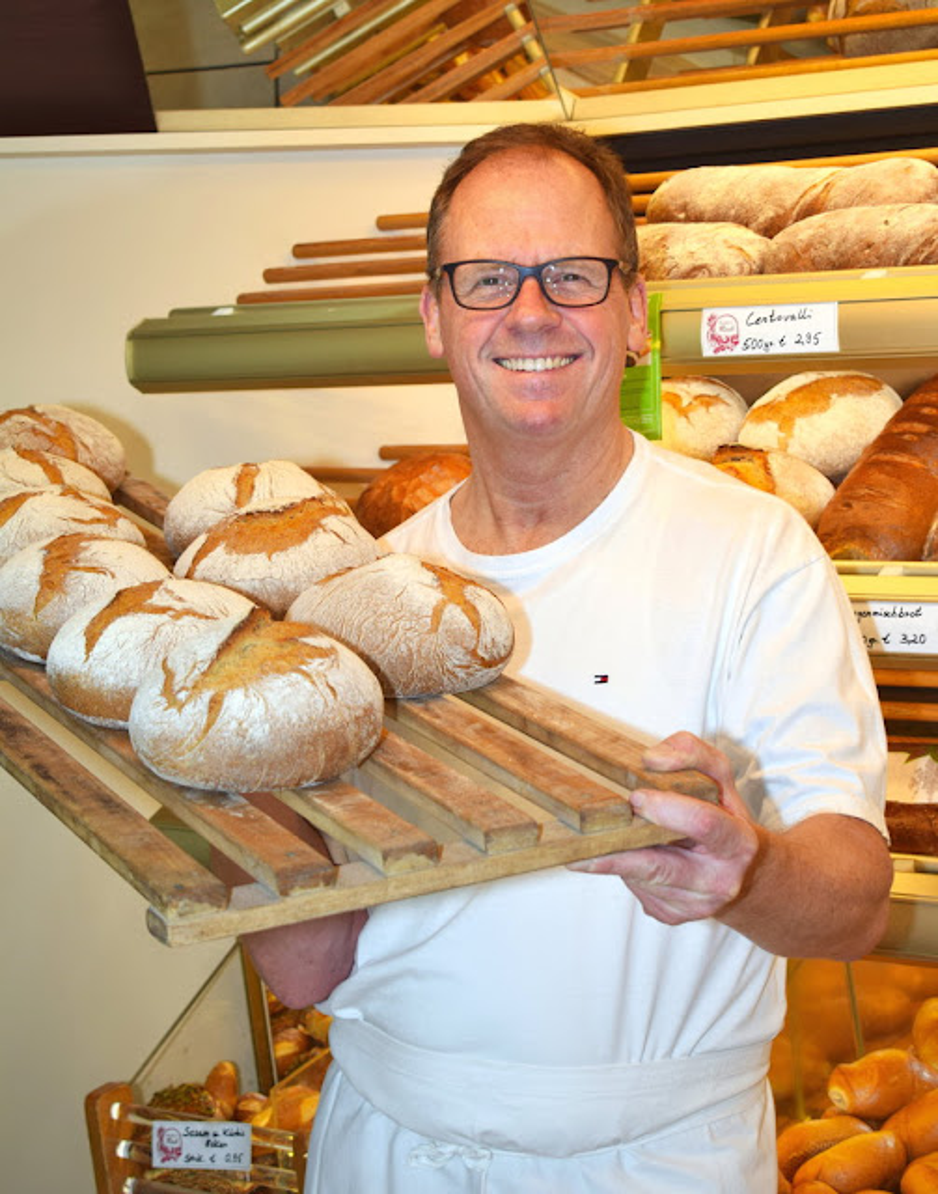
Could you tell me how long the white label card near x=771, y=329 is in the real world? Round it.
0.1 metres.
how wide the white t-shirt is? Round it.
0.5 metres.
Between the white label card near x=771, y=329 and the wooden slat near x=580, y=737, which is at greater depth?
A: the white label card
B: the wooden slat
A
